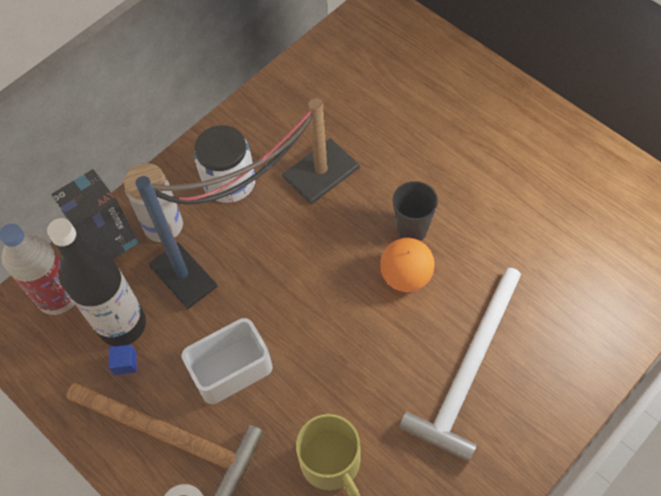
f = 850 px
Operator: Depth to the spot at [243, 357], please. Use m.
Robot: 1.28 m
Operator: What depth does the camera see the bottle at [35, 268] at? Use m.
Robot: 1.21 m
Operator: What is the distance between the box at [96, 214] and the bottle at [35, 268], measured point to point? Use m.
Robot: 0.12 m
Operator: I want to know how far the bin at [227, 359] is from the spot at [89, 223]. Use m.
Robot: 0.29 m
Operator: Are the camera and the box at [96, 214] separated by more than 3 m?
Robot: no
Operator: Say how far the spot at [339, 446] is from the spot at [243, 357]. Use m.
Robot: 0.20 m
